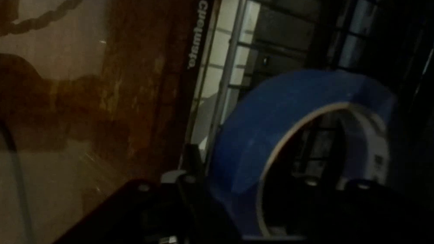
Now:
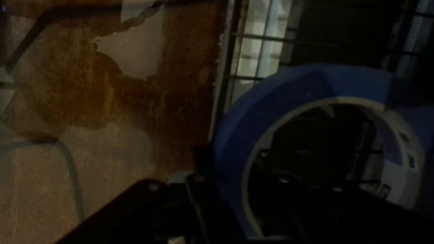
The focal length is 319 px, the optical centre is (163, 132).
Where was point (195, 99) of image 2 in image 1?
[151, 90]
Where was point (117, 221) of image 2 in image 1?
on the gripper
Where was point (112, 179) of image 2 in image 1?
[58, 183]
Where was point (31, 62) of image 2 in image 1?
out of view
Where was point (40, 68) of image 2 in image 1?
out of view
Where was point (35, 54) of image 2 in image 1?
out of view
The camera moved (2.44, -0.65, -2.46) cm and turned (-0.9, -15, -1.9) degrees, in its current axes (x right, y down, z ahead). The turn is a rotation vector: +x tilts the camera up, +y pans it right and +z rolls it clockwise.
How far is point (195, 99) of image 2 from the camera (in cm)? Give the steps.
In image 1: (151, 90)
Lens distortion: small
Corrected for the turn = (151, 90) rotated by (0.9, 15, 1.9) degrees = (237, 85)
Shift in x = 237 − 195 = 42 px
Pixels from centre = 237 − 163 = 74 px
Depth = (focal length × move right − pixels from centre × move ahead) ÷ shift = (319 × 2.44 − 74 × (-2.46)) ÷ 42 = (778.36 − (-182.04)) ÷ 42 = 960.4 ÷ 42 = 22.9 cm
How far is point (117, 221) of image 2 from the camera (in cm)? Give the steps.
In image 1: it moves with the camera, so can't triangulate
Depth ≈ 10.0 cm
